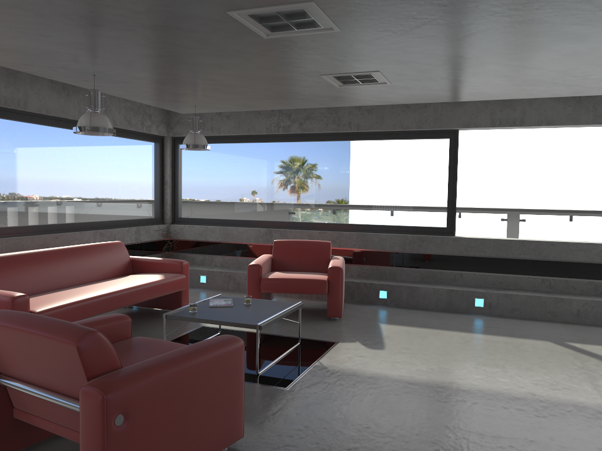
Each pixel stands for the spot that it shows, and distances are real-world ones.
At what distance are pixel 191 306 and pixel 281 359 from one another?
0.96 meters

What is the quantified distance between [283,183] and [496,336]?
4.00 meters

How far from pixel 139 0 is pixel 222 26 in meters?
0.61

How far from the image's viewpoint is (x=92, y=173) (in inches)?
291

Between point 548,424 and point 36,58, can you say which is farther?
point 36,58

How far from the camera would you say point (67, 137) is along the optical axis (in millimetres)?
6956

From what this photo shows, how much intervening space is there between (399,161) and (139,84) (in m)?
3.86

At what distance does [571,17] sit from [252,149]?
5.81 metres

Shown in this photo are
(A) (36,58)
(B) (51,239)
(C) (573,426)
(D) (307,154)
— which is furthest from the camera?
(D) (307,154)

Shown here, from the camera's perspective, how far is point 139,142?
835 centimetres

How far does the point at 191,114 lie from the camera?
861 centimetres

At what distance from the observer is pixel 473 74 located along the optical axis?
4752mm

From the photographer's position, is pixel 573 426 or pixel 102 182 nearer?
pixel 573 426

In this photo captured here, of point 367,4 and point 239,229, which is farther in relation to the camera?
point 239,229

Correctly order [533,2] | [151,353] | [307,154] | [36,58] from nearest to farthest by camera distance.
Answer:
[533,2] → [151,353] → [36,58] → [307,154]

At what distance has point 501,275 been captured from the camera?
23.1 feet

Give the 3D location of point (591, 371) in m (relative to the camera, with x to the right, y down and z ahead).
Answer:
(2.57, 1.30, 4.62)

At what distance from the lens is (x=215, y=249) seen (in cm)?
859

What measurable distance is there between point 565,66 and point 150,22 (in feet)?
11.0

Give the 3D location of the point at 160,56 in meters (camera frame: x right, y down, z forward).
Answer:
(-1.15, -1.39, 4.27)

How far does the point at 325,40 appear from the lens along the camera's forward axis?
375cm

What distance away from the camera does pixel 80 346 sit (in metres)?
2.37

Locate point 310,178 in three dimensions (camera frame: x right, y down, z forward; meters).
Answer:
(0.14, -0.73, 8.14)
